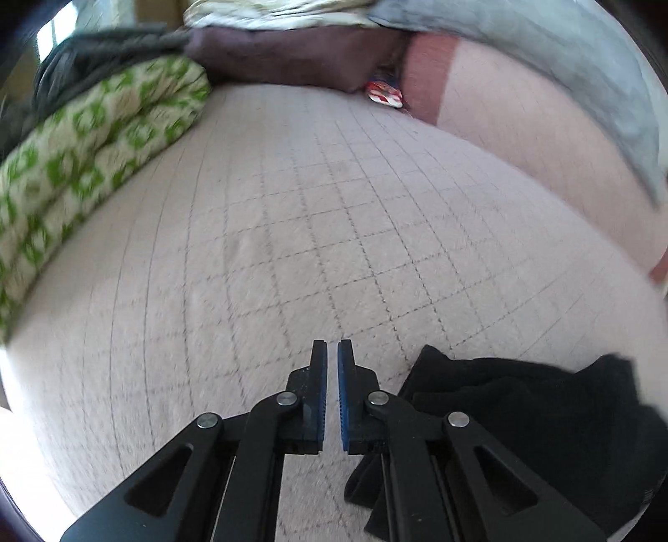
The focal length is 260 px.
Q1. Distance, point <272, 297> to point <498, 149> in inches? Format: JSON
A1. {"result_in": 18.2}

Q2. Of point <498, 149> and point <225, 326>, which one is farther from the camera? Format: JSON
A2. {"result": "point <498, 149>"}

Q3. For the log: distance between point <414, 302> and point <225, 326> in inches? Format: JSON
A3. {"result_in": 4.8}

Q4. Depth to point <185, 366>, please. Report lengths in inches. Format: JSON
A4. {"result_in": 5.1}

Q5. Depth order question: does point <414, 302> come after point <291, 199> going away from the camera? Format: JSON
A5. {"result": false}

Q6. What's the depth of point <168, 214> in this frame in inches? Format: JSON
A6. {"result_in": 7.7}

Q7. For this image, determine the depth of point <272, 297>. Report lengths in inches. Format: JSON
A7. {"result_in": 6.3}

